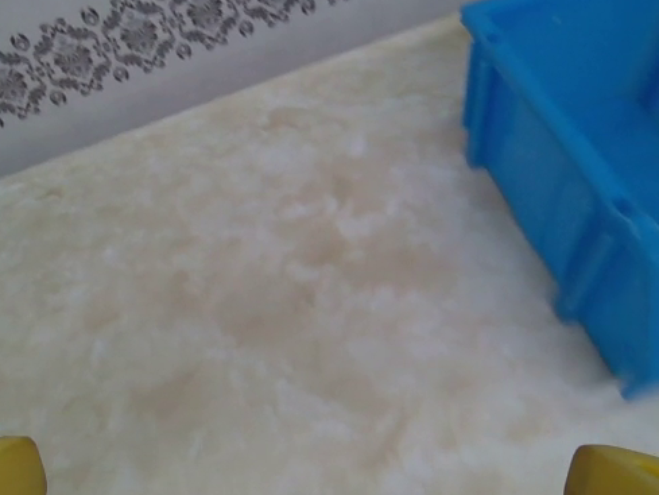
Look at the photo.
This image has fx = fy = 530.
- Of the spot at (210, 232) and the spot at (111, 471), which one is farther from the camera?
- It would be the spot at (210, 232).
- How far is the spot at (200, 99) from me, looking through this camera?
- 20.3 inches, roughly.
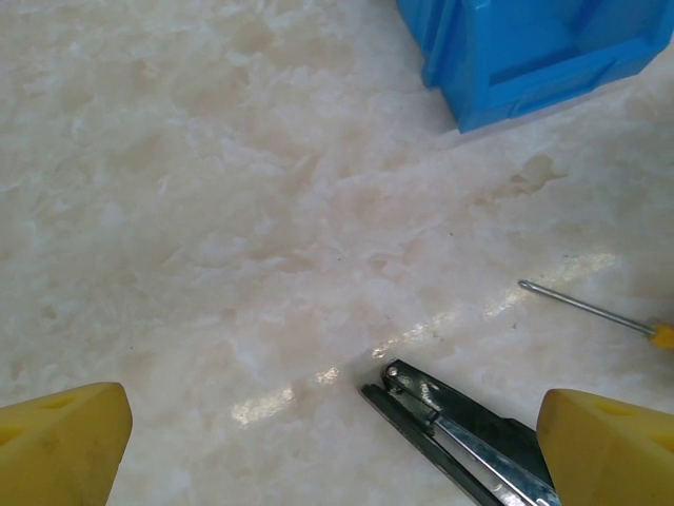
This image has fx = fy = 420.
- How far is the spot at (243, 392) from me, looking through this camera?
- 12.0 inches, roughly.
